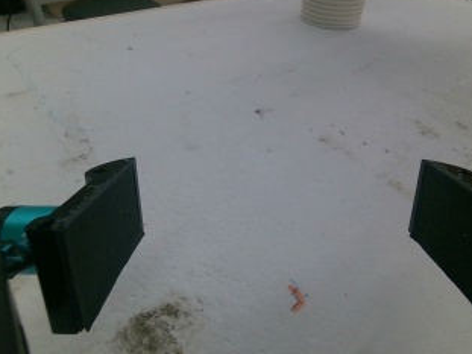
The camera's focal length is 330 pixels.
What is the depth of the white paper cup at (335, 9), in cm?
36.9
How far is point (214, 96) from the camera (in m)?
0.250
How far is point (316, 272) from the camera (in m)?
0.141
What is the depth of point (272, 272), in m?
0.140
